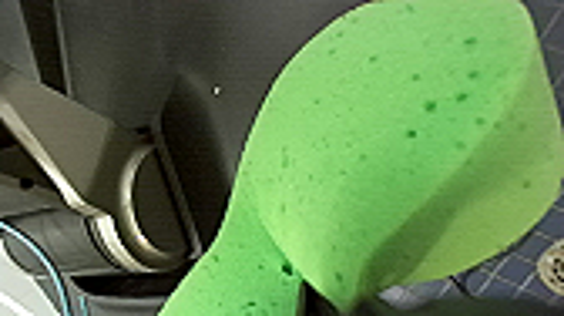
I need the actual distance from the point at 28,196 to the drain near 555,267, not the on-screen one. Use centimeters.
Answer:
Approx. 76.1 cm.
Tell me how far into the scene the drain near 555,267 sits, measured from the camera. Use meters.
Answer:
Approx. 0.518 m.
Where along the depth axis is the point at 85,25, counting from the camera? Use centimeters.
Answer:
Approx. 36.1 cm.
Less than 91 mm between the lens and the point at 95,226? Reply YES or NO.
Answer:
NO.
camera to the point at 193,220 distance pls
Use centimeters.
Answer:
Approx. 26.4 cm.
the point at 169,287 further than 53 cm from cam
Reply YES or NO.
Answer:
NO.
